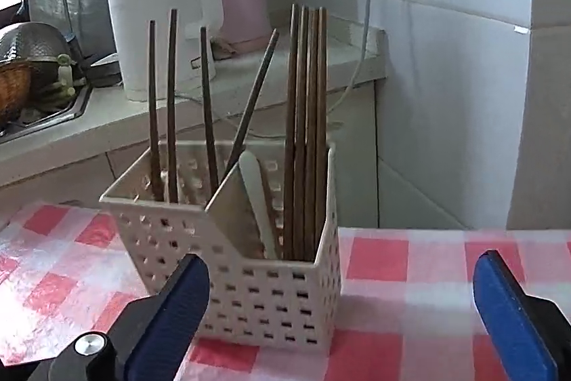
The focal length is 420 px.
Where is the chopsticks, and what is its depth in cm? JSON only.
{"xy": [307, 127], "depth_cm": 28.9}
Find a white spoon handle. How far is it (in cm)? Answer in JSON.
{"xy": [259, 200], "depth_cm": 31.0}
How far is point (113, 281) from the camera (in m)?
0.38
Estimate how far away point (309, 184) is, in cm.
28.7
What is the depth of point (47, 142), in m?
0.48
